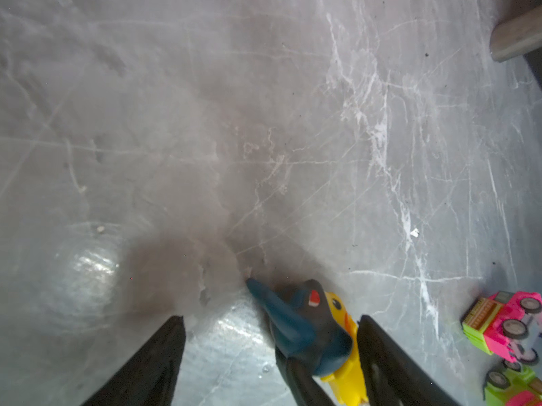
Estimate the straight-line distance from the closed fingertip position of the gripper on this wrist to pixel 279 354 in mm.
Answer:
25

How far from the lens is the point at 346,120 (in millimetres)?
132

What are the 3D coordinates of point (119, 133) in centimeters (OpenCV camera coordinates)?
(-6.3, -2.7, 9.4)

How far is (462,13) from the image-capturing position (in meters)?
0.157

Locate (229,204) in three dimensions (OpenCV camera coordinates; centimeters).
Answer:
(-2.1, 0.0, 11.2)

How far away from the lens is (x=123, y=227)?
0.097 metres

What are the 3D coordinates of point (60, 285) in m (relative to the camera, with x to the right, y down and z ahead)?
(-0.085, 0.031, 0.092)

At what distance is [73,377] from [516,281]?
327 millimetres

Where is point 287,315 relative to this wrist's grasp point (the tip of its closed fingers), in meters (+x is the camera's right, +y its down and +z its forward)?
(0.008, -0.004, 0.003)

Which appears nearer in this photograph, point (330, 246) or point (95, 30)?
point (95, 30)

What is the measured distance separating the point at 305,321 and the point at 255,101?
9.8 centimetres

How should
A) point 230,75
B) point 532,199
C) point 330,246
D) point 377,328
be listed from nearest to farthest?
point 377,328
point 230,75
point 330,246
point 532,199

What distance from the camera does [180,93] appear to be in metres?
0.100

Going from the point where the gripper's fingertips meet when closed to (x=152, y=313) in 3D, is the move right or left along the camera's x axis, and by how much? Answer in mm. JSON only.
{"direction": "left", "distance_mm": 53}

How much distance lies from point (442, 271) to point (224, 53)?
0.659 ft

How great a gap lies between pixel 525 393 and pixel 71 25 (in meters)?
0.369

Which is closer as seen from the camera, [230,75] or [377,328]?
[377,328]

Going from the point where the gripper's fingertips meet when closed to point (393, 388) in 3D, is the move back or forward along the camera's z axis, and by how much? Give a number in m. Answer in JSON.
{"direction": "back", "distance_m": 0.025}

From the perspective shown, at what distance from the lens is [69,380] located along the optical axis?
96 millimetres

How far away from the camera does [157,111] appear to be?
3.86 inches

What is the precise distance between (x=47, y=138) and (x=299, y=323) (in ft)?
0.394

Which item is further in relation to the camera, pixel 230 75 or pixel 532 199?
pixel 532 199

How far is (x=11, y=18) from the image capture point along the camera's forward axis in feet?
0.261

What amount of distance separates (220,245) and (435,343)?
0.601 ft

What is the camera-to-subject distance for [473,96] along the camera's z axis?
0.168m

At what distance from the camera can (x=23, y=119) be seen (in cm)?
8.3

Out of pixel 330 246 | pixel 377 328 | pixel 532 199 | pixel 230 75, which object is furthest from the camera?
pixel 532 199
